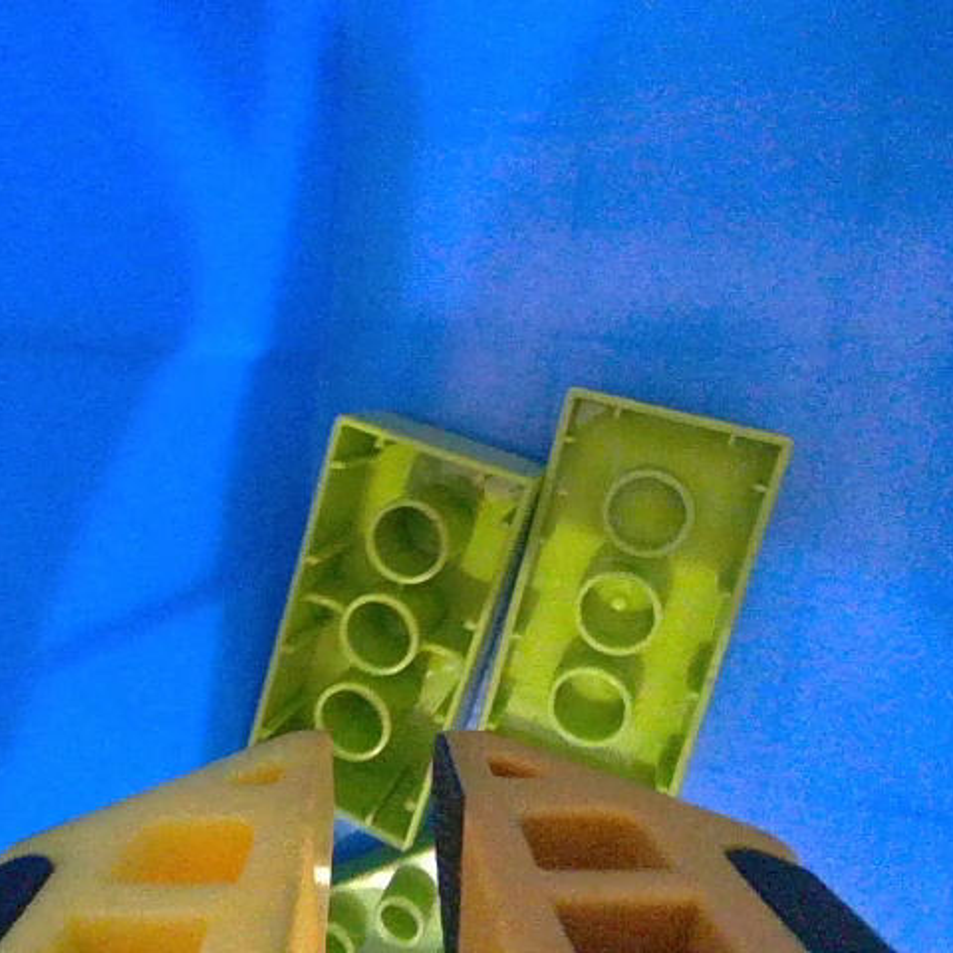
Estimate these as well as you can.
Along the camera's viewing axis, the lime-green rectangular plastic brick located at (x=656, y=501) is 12.1 cm out.
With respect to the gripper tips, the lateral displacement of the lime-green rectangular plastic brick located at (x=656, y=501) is 4.2 cm to the right.
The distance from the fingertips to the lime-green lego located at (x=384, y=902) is 6.4 cm.
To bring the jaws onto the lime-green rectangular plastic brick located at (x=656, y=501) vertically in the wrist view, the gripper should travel 1.6 cm up.
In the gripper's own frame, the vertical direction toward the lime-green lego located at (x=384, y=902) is down.
